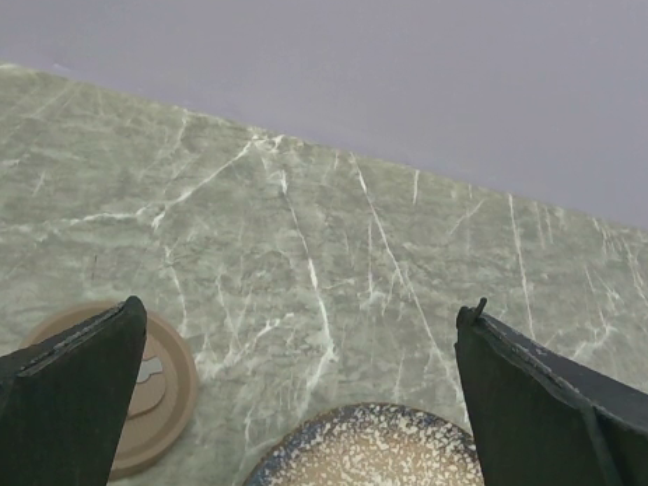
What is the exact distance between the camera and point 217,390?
39.4 centimetres

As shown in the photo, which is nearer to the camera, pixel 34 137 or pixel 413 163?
pixel 34 137

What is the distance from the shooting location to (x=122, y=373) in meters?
0.133

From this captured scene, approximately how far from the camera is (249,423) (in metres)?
0.389

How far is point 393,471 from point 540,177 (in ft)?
1.563

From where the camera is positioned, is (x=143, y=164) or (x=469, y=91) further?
(x=469, y=91)

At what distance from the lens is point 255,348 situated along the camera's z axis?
42.9cm

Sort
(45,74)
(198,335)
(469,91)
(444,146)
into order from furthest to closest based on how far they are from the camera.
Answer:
(444,146) → (469,91) → (45,74) → (198,335)

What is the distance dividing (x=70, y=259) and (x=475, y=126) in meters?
0.464

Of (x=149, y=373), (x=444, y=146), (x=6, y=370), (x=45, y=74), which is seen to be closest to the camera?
(x=6, y=370)

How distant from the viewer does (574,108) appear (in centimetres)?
64.4

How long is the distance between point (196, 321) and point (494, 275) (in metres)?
0.350

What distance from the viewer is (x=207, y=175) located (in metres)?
0.518

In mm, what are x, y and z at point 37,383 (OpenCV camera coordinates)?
(-50, 24, 94)

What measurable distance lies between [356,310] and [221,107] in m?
0.256

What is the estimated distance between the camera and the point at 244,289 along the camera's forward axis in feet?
1.501

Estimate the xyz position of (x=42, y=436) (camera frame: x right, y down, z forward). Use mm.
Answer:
(-50, 34, 96)

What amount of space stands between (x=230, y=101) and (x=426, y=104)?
215 mm

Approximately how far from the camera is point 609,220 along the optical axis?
816 mm

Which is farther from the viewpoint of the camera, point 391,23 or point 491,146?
point 491,146

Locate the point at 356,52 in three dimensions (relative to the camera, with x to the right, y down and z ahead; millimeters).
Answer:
(32, -191, 552)

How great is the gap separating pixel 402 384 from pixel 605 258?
1.408ft

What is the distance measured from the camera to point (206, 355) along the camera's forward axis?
0.408 m
